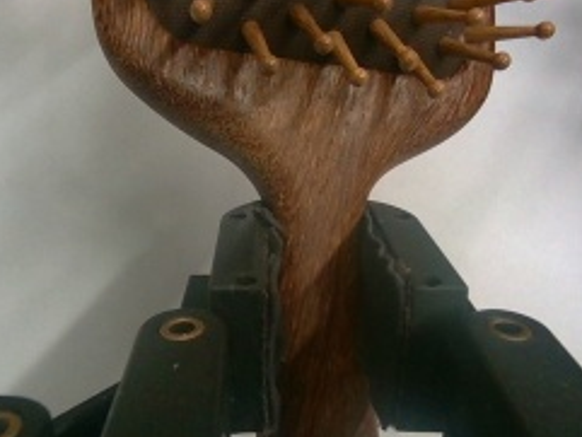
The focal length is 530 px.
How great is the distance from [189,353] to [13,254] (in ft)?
0.374

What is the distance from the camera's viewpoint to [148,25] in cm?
7.6

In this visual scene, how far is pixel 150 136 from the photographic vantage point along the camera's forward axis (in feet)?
0.598

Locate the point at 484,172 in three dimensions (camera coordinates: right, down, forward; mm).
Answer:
(76, -18, 213)

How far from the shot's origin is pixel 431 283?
0.244ft

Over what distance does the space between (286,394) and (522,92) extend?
203 millimetres

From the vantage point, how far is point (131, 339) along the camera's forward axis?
0.495 feet

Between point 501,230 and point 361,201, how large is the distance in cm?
13.3

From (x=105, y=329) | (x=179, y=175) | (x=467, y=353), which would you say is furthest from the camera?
(x=179, y=175)

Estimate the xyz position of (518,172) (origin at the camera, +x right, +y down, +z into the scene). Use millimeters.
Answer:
(92, -18, 217)

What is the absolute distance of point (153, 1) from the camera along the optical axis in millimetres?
77

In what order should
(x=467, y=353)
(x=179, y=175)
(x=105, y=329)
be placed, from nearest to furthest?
(x=467, y=353)
(x=105, y=329)
(x=179, y=175)

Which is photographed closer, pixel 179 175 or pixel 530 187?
pixel 179 175

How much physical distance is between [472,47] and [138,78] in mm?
52

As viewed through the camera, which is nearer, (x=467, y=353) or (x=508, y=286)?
(x=467, y=353)

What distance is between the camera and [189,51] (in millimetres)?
78

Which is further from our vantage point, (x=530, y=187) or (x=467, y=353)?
(x=530, y=187)

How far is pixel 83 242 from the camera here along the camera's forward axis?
160 mm

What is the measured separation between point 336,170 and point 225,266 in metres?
0.024

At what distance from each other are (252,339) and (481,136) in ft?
0.588

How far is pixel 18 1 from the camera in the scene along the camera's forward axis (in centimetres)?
19.4

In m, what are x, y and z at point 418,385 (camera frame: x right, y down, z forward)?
(0.018, 0.023, 0.073)

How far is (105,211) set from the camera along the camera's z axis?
16.6 centimetres
